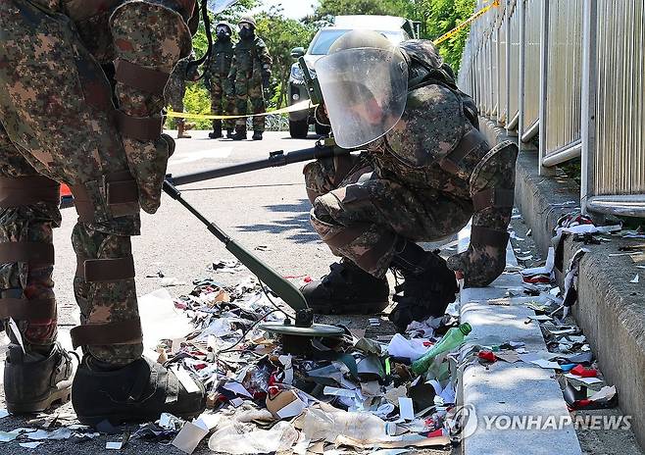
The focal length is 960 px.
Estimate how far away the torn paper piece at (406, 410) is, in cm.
309.7
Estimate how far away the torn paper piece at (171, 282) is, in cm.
515.6
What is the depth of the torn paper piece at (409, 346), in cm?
364.3
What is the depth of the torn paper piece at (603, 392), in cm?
271.5
